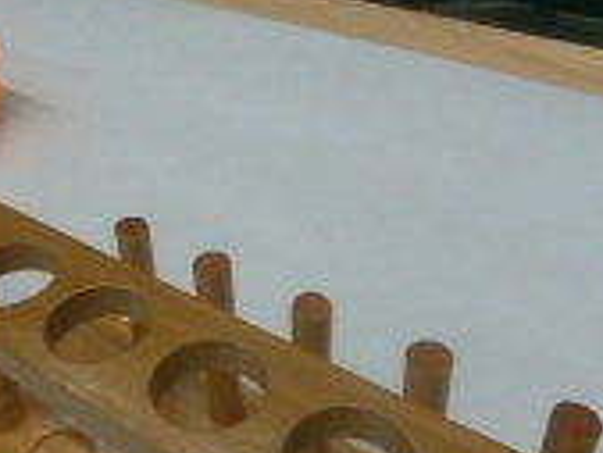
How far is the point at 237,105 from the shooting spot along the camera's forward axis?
40.8 centimetres

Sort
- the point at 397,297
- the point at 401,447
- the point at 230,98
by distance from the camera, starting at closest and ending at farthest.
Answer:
the point at 401,447
the point at 397,297
the point at 230,98

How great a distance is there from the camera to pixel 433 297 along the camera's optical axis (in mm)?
290

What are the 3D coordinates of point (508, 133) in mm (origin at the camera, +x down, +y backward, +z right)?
(-45, -377, 99)

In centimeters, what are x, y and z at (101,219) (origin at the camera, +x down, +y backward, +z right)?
(-0.3, -33.2, -8.7)

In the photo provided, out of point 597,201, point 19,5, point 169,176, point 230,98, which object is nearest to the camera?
point 597,201

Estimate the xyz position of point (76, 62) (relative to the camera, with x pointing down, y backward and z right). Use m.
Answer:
(-0.098, -0.453, -0.135)

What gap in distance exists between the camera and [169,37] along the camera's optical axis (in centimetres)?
48.0

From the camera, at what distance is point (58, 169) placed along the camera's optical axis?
36.3 cm

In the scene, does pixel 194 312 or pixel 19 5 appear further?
pixel 19 5

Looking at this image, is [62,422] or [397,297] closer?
[62,422]

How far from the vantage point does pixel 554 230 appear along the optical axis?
31.9cm

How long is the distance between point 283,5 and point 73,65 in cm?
17.6

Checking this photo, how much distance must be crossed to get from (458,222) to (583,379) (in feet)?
0.28

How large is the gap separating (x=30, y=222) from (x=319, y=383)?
0.286 feet

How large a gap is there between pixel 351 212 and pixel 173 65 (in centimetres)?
17.4

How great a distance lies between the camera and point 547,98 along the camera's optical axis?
0.40m

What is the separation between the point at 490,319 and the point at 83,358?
0.523ft

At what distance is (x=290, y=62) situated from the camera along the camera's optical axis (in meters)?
0.44

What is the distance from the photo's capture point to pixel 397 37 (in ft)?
1.68

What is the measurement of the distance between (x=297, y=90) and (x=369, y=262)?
0.474 feet

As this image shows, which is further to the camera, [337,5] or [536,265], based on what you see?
[337,5]

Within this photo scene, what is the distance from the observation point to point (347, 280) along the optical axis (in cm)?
29.8
